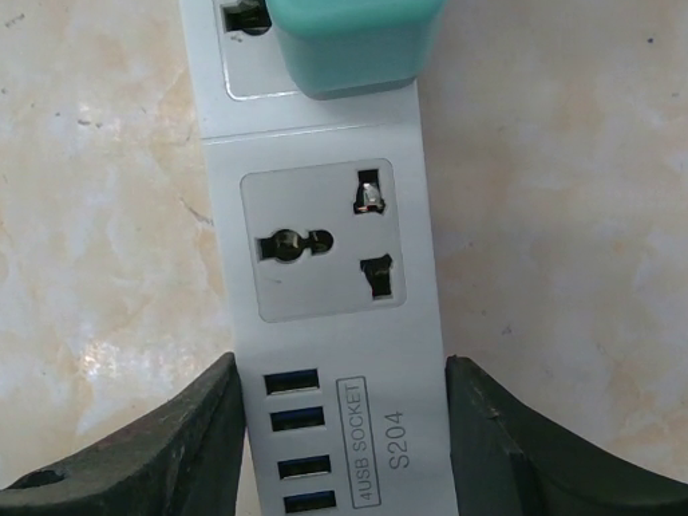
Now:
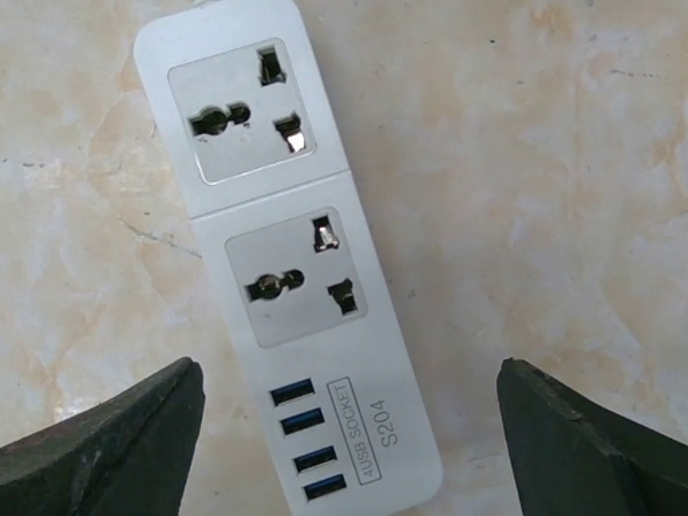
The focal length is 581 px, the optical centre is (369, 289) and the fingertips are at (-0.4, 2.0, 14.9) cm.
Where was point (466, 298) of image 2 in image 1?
[569, 341]
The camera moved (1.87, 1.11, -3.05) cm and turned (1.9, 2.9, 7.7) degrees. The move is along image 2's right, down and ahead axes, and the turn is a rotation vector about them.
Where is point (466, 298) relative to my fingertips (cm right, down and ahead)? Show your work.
Match in image 1: (569, 341)
Lens distortion: small
Corrected for the turn = (569, 341) rotated by (-1.9, -2.9, -7.7) degrees = (544, 334)
Shift in x = 544 - 466 = 78 px
Pixels from centre = 544 - 369 = 175 px
Depth = (focal length · move right - pixels from centre · move ahead) / shift = (581 · 1.87 - 175 · (-3.05)) / 78 = (1086.47 - (-533.75)) / 78 = 1620.22 / 78 = 20.8 cm
Right of the camera = (x - centre x) · depth / focal length = (466 - 369) · 20.8 / 581 = 3.5 cm
Down from the camera = (y - centre y) · depth / focal length = (298 - 289) · 20.8 / 581 = 0.3 cm
Offset = (right, down, depth) - fingertips = (3.5, 0.3, 20.8) - (-0.4, 2.0, 14.9) = (3.9, -1.7, 5.9) cm
Between the fingers? no
